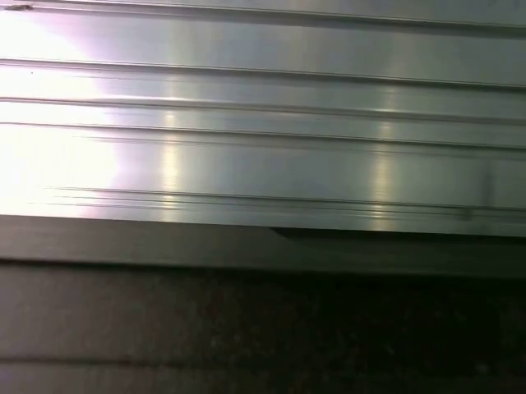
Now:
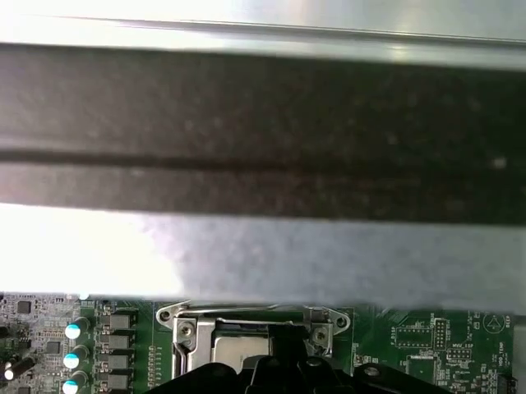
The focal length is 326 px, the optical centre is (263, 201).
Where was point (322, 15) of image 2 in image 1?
[320, 61]
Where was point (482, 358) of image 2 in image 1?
out of view
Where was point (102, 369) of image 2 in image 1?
out of view
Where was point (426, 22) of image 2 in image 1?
[419, 68]
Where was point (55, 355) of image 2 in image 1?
out of view
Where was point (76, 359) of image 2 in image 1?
out of view
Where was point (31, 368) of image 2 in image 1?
out of view
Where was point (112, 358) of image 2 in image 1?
out of view
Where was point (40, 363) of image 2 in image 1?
out of view
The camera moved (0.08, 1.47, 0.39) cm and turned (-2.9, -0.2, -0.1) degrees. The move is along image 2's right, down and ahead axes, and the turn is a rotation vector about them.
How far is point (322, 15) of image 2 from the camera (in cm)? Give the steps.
Same point in image 1: (320, 61)
Lens distortion: small
With the camera's turn undone = (320, 61) rotated by (2.9, 0.2, 0.1) degrees = (323, 41)
Parallax in y = 41 - 15 = 26 px
Pixels from centre = 41 - 201 = -160 px
Depth = (focal length * move down - pixels from centre * move ahead) / parallax = (326 * 1.47 - (-160) * 0.39) / 26 = (479.22 - (-62.4)) / 26 = 541.62 / 26 = 20.8 cm
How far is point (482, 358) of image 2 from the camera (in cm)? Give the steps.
Same point in image 1: out of view, so can't triangulate
Depth by eye: about 17.6 cm
